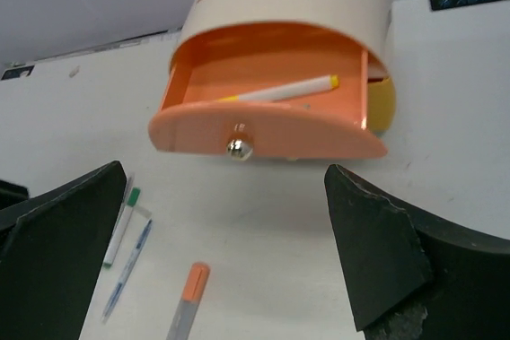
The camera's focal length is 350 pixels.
the blue marker at pixel (140, 245) forward separation from fingertips along the gripper's pointing direction	11.3 cm
side shift to align with the blue marker at pixel (140, 245)	13.7 cm to the left
